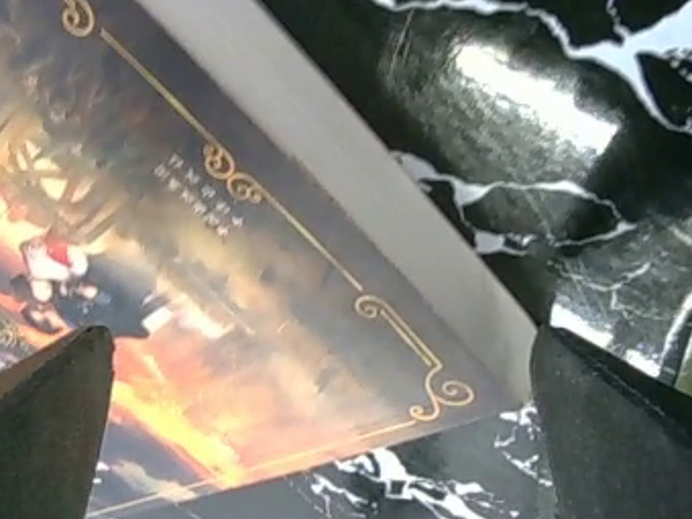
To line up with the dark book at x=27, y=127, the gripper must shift left.
